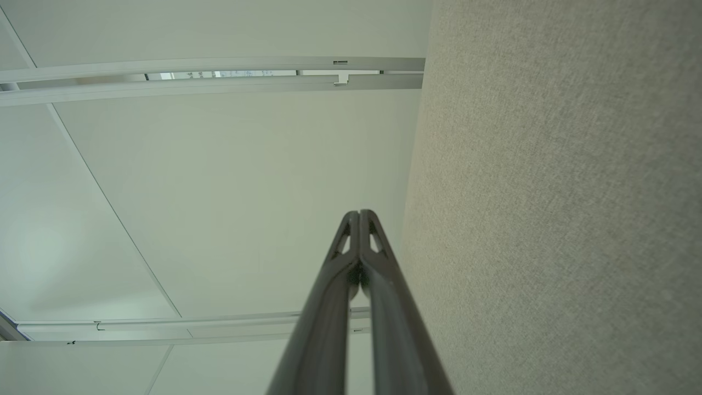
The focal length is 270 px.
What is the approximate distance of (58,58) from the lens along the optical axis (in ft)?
2.02

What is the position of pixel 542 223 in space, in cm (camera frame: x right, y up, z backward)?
(12.4, -1.8, -17.0)

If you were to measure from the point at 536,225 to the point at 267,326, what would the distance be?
1.28 metres

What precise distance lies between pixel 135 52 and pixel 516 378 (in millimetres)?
911

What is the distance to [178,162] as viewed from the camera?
2.574 ft

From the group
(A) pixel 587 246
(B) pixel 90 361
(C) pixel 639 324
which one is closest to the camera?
(C) pixel 639 324

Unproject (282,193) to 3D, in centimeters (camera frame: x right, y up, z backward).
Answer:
(-21.5, 0.6, -86.4)

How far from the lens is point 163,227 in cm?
90.5

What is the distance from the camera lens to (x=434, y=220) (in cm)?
35.2

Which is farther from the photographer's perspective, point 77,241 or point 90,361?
point 90,361

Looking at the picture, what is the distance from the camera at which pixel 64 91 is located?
0.66m

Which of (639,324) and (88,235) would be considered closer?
(639,324)

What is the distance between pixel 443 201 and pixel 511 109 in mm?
143

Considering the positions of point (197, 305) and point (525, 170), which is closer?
point (525, 170)

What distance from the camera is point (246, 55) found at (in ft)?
2.13

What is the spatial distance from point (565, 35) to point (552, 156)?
0.07 meters

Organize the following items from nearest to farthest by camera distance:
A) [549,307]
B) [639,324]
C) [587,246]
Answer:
[639,324] → [587,246] → [549,307]

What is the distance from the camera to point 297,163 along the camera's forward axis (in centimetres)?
81.0

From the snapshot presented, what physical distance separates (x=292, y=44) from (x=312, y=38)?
51 mm

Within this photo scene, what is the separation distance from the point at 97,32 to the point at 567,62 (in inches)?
35.12

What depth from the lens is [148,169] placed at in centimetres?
78.9

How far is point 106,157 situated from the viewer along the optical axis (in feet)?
2.50

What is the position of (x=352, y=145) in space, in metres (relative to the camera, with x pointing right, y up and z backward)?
(0.009, 0.146, -0.792)
